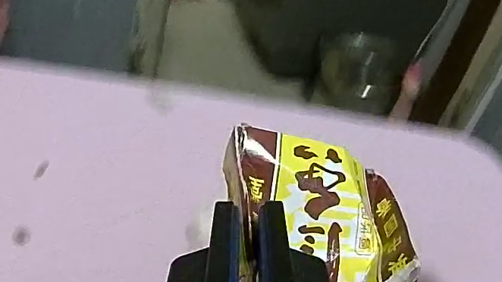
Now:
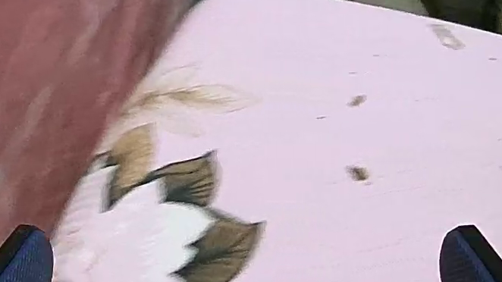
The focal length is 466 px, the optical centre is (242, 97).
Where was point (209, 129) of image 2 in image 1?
out of view
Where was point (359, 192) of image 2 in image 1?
[16, 252]
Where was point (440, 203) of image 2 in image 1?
[92, 264]
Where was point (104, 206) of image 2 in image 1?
out of view
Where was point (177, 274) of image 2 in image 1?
out of view
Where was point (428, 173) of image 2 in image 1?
[88, 236]
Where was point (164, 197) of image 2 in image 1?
out of view
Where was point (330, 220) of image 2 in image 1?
out of view
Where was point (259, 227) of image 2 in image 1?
out of view
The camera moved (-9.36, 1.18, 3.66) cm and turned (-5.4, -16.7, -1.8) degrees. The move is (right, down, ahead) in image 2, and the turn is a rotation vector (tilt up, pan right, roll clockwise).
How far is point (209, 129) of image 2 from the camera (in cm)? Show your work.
In image 1: out of view, so can't triangulate
Depth by eye ≈ 19.8 cm
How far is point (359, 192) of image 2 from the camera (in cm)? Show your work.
In image 1: (16, 252)
Lens distortion: too large to triangulate
Depth by eye ≈ 18.1 cm
